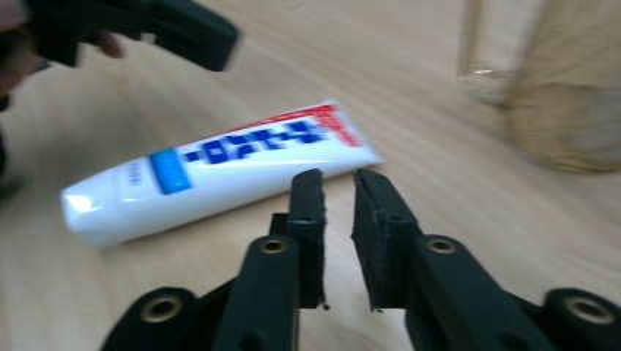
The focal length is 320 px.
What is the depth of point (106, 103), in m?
0.262
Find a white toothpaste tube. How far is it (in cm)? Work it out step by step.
Pixel: (177, 186)
Edges: (67, 221), (357, 129)
Size in pixels = √((357 − 67)² + (221 − 129)²) = 304 px
Physical size ≈ 15.5 cm
Distance = focal length × physical size ÷ size in pixels = 320 × 15.5 ÷ 304 = 16.3 cm
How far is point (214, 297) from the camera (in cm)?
6.3
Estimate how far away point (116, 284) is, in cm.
16.1
